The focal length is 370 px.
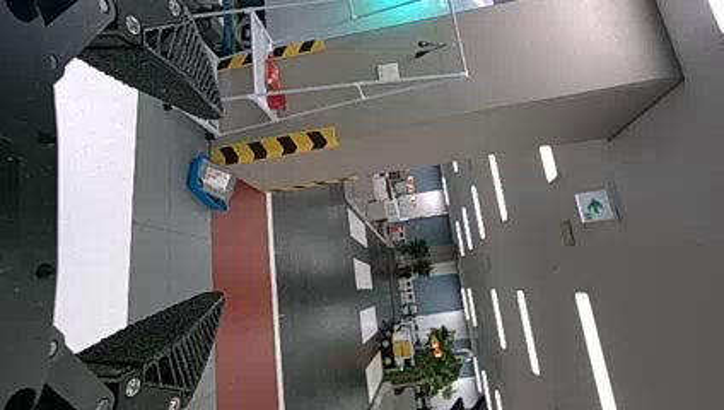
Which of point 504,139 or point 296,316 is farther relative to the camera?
point 296,316

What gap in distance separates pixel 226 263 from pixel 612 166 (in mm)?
2834

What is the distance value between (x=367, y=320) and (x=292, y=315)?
13.306ft

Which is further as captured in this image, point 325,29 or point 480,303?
point 480,303

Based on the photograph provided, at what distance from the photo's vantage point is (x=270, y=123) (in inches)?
89.06

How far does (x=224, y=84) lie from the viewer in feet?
7.84

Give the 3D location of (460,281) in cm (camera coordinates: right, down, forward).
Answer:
(323.9, 271.4, 1296.5)

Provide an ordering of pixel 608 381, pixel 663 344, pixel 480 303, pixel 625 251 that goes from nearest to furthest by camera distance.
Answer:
pixel 663 344, pixel 625 251, pixel 608 381, pixel 480 303

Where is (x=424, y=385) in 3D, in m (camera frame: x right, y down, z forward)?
(1.265, 4.055, 8.231)

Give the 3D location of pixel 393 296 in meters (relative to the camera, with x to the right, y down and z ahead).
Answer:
(0.849, 3.040, 12.134)

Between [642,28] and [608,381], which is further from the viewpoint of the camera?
[608,381]

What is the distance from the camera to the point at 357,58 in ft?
7.50

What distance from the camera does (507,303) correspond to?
278.56 inches

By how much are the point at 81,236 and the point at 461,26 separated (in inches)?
90.64

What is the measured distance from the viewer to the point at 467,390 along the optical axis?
34.106 feet

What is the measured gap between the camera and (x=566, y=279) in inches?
157.91

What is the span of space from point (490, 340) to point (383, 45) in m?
9.03

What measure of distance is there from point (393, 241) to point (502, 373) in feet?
20.10

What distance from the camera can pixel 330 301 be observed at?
4645mm

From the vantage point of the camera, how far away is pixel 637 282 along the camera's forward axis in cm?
265.3

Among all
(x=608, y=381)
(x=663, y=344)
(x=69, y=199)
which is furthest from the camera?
(x=608, y=381)

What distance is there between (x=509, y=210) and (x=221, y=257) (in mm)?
4871

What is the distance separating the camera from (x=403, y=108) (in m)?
2.17
